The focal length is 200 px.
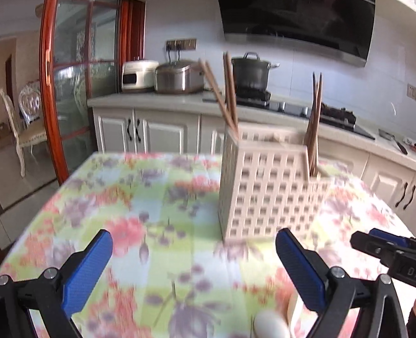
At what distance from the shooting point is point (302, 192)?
9.24 inches

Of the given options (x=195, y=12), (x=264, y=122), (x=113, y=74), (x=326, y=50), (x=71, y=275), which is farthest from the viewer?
(x=113, y=74)

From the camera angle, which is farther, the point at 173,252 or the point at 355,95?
the point at 355,95

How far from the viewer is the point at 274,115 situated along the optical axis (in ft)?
2.305

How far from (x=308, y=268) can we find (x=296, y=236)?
9.18 inches

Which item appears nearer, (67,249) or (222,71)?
(67,249)

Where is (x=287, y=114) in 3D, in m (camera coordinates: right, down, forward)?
(0.321, -0.218, 0.734)

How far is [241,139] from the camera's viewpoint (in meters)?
0.277

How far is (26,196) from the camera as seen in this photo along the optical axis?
1.345m

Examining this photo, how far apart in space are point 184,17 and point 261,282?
161.4 centimetres

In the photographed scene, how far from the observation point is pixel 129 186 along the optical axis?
0.381 m

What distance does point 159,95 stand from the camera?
107.9cm

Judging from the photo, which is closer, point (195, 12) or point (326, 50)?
point (326, 50)

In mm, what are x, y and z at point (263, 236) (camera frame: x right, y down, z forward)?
(81, 95, 267)

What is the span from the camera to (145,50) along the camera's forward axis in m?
1.400

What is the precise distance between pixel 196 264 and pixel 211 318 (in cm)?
7.6

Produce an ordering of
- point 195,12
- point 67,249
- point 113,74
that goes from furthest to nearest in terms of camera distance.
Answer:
1. point 113,74
2. point 195,12
3. point 67,249

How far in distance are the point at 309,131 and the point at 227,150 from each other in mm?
140

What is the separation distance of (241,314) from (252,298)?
0.025 metres

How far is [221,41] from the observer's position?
3.828 ft

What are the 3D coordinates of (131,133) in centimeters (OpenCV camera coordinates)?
(-41.8, -19.7, 103.8)

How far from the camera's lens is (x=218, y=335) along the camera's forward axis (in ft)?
0.487

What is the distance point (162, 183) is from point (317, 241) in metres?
0.313
